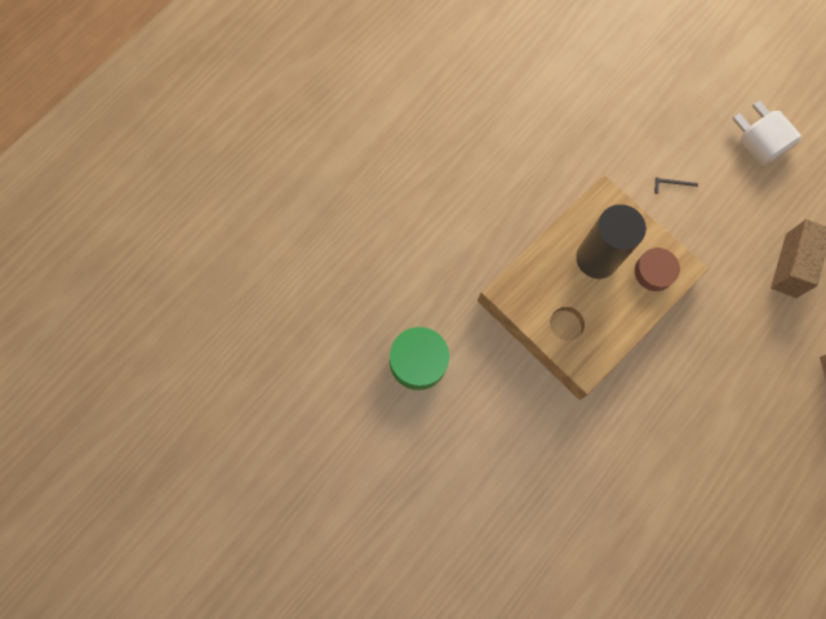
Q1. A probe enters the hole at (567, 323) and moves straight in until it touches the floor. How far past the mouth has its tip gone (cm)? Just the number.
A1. 1.1

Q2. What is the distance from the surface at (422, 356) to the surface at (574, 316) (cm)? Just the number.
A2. 12.2

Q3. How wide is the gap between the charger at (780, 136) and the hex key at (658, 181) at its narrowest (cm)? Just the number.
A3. 5.2

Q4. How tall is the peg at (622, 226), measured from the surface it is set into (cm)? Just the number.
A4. 6.6

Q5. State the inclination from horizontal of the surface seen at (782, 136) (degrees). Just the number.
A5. 0

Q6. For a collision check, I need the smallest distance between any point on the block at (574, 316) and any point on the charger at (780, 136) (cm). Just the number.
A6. 11.0

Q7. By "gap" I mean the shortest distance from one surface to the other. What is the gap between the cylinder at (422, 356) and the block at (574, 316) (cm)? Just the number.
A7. 4.5

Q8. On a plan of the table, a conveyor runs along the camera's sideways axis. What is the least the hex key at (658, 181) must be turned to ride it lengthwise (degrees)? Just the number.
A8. 6

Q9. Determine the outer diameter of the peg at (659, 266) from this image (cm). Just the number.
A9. 3.1

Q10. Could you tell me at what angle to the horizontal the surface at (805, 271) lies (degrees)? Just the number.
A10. 0

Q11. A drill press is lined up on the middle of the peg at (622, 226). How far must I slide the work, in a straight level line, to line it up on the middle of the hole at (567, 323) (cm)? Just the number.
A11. 5.8

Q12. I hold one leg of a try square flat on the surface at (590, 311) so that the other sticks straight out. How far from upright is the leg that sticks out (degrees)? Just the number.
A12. 1

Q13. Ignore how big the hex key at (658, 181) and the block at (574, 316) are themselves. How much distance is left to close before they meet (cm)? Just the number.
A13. 3.0

